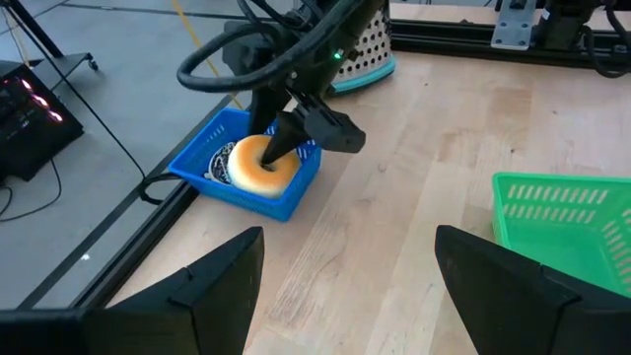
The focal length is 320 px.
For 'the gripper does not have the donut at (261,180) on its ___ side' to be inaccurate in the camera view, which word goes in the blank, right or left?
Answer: left
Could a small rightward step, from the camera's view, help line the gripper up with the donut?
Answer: no
